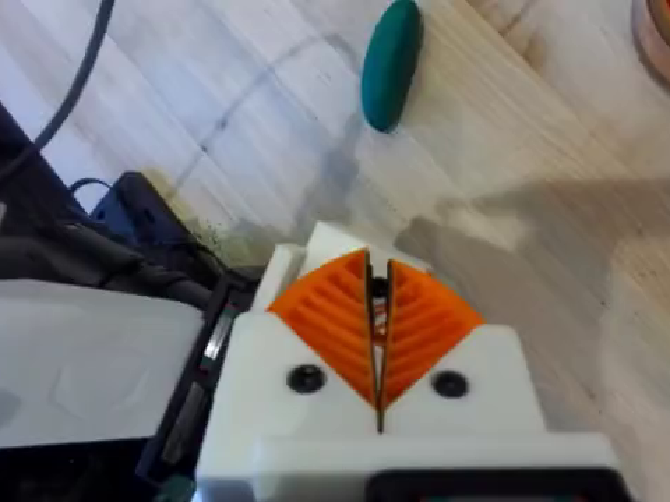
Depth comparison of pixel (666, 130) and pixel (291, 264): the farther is pixel (666, 130).
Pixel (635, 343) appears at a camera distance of 33 cm.
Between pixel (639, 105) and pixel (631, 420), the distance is 21 cm.
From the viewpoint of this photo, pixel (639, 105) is 32 cm away.
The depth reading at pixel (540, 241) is 35 cm.
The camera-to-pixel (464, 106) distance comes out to 36 cm.
